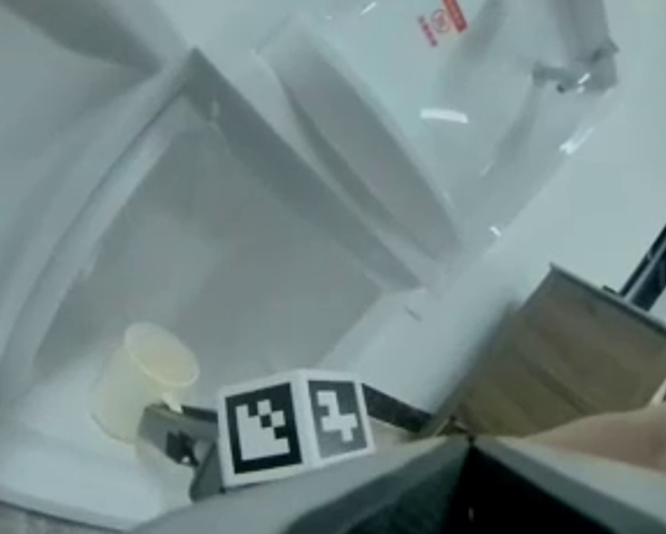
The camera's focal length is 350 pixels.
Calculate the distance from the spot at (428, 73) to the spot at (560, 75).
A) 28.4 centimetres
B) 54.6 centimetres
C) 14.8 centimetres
C) 14.8 centimetres

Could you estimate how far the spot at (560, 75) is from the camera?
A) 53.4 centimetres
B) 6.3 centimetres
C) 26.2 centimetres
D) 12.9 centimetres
C) 26.2 centimetres

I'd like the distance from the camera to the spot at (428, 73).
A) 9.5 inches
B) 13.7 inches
A) 9.5 inches

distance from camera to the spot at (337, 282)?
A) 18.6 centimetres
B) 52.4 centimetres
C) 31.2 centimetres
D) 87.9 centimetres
C) 31.2 centimetres

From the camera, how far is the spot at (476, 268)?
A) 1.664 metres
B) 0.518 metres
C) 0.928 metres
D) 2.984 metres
C) 0.928 metres

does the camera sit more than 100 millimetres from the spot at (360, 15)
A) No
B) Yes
B) Yes

